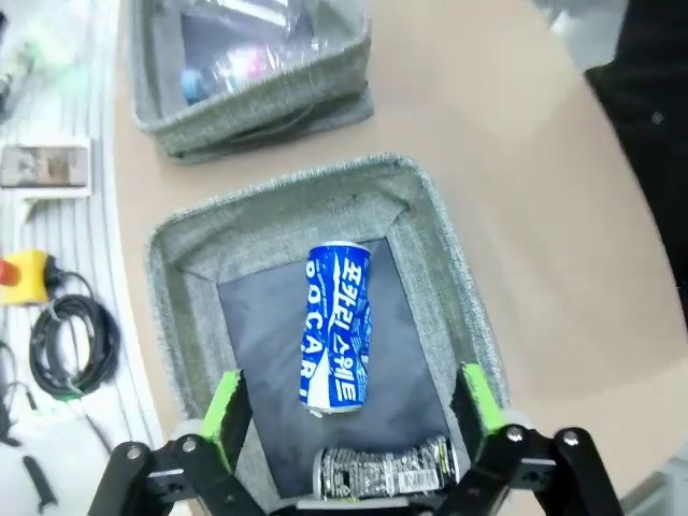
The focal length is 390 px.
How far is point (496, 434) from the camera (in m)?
0.094
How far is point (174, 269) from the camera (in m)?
0.304
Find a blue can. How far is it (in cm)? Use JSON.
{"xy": [335, 344], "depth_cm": 28.5}
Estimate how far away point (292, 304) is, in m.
0.334
